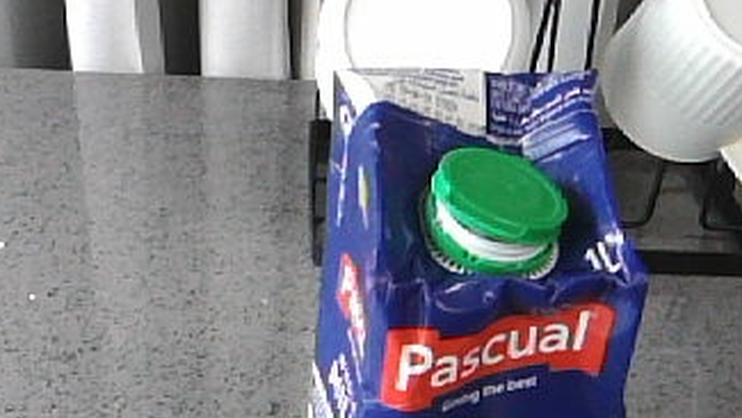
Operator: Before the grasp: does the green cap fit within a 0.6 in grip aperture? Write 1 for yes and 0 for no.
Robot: 0
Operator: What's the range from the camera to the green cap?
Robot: 9.4 in.
